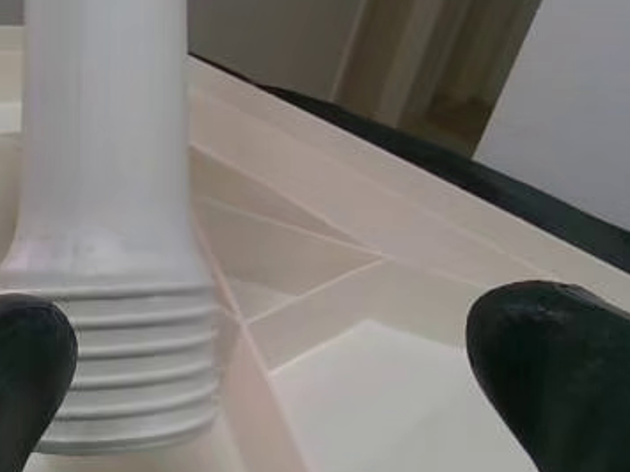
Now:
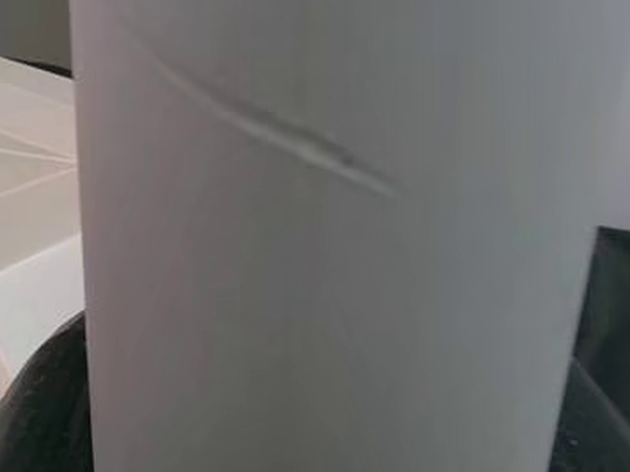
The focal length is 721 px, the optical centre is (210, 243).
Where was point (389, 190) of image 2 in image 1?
out of view
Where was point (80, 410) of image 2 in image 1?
on the gripper
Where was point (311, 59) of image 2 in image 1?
out of view
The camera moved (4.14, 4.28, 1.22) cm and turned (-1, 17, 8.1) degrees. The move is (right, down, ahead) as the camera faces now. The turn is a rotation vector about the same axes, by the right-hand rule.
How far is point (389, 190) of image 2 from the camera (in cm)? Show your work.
In image 1: out of view, so can't triangulate
Depth by eye: about 5.5 cm
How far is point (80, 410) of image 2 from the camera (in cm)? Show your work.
In image 1: it moves with the camera, so can't triangulate
Depth by eye: about 6.3 cm
